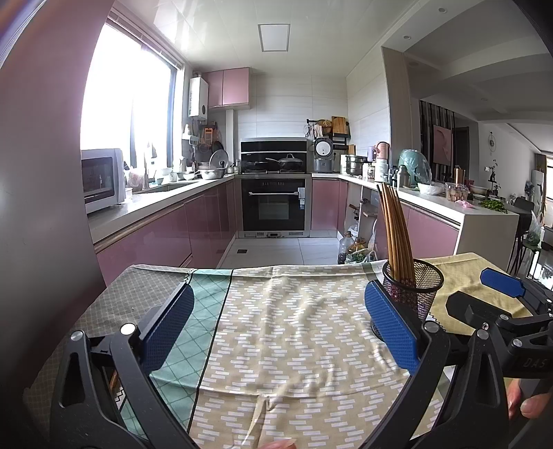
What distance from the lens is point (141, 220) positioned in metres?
0.701

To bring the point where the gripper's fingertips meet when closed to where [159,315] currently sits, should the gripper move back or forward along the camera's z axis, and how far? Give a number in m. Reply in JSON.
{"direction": "back", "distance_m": 0.057}

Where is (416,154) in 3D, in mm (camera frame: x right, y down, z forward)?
(1180, -591, 1477)

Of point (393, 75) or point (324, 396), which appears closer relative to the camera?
point (324, 396)

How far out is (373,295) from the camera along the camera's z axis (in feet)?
0.320

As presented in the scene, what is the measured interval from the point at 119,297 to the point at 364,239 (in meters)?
1.871

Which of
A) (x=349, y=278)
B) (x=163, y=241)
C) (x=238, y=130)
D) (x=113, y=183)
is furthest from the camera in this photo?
(x=238, y=130)

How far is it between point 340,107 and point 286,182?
1.481 meters

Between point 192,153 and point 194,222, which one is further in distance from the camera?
point 192,153

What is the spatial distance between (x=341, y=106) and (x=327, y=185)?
4.383 ft

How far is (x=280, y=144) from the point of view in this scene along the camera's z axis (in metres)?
2.719

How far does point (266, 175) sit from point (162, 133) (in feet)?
4.329

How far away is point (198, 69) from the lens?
215.8cm

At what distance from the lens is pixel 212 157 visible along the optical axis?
218.7 cm

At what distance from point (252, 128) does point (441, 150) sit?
3.254m

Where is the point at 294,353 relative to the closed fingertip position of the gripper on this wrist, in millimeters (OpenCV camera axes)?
(20, 131, 103)

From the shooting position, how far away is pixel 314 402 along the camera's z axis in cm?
16.1

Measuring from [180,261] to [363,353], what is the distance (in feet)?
3.421

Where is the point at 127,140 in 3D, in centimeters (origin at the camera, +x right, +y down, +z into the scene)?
(-124.9, -67.8, 132.3)

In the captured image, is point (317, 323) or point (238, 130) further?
point (238, 130)

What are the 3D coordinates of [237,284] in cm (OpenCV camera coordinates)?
(-8.0, 11.7, 39.2)

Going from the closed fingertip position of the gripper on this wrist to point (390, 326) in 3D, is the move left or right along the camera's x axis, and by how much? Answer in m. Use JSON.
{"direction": "right", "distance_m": 0.049}

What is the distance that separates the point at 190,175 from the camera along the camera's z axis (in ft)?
6.301

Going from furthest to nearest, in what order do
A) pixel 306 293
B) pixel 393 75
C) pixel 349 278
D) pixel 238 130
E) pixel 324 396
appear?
1. pixel 238 130
2. pixel 393 75
3. pixel 349 278
4. pixel 306 293
5. pixel 324 396

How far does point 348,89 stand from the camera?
254.2 cm

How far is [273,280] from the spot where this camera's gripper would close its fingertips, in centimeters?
27.9

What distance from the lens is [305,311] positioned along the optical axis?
0.311 meters
